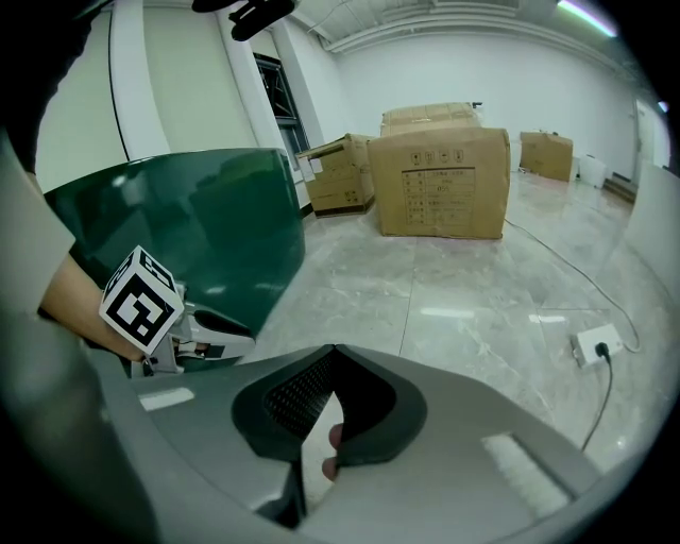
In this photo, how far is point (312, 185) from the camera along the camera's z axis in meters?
1.131

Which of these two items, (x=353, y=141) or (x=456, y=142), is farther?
(x=353, y=141)

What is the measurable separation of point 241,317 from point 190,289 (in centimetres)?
18.9

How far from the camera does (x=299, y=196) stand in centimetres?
139.0

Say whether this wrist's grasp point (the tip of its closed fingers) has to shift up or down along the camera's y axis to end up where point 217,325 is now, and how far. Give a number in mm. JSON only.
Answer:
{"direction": "down", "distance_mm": 34}

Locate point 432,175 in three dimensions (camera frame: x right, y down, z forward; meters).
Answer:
(0.355, -0.348, 0.499)

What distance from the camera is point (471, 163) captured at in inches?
15.80

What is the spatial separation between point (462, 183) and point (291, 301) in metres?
0.782

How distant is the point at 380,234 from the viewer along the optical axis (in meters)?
0.809

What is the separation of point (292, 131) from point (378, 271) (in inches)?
81.53

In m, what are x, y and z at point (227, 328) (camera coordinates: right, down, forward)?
(-0.170, 0.093, 0.212)

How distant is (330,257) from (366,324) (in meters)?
0.405

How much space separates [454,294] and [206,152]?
0.746 meters

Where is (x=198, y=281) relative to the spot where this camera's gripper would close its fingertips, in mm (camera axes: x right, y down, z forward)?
(-304, -26, 185)

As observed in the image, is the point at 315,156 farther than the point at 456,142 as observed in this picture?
Yes

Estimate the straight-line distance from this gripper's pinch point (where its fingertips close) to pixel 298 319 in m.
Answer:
0.442

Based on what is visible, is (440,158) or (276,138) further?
(276,138)

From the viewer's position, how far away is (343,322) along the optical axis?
18.08 inches

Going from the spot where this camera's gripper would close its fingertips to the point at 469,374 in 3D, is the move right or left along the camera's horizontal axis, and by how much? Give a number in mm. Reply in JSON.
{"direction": "right", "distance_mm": 287}

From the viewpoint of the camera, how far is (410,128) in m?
0.643

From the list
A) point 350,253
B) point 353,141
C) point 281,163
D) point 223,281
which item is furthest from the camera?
point 353,141

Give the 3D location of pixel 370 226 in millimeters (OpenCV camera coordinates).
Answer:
(189, -247, 912)

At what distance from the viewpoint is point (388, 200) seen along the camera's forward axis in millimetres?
645

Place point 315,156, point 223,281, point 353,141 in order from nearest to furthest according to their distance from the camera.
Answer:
1. point 223,281
2. point 353,141
3. point 315,156

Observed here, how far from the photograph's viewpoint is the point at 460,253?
53.2 cm

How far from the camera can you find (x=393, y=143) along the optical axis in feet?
1.611

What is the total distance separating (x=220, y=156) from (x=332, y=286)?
0.530 m
